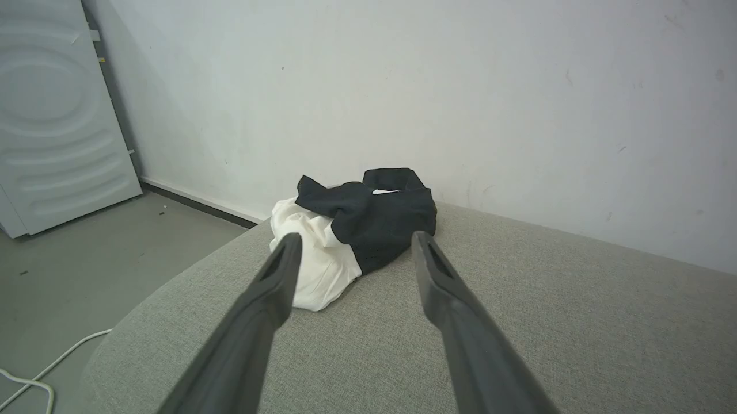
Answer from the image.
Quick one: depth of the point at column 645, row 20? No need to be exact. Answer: 40 centimetres
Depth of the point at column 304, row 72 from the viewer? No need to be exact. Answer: 72 centimetres
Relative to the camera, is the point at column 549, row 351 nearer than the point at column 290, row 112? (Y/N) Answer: Y
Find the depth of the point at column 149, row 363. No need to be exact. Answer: 26 centimetres
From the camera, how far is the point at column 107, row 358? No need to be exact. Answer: 27 centimetres
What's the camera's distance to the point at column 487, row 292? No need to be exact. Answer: 30 centimetres
